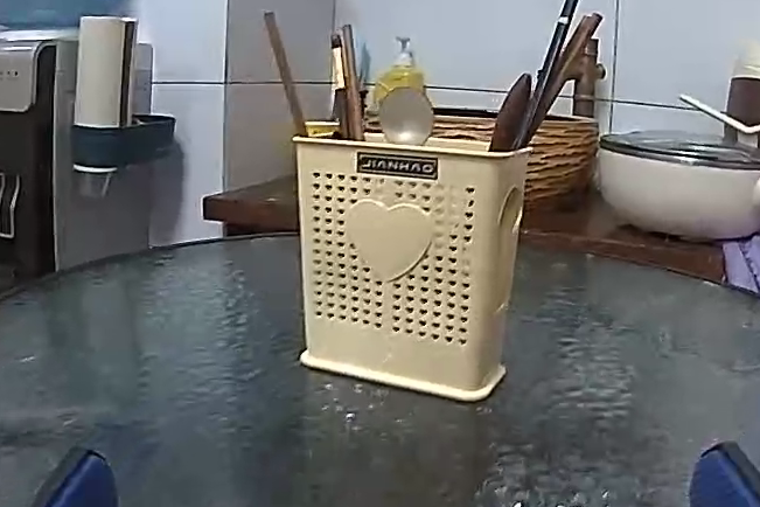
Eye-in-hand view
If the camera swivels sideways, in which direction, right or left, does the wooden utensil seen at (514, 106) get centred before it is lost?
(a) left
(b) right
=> b
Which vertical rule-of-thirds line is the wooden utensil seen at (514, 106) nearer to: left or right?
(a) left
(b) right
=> b
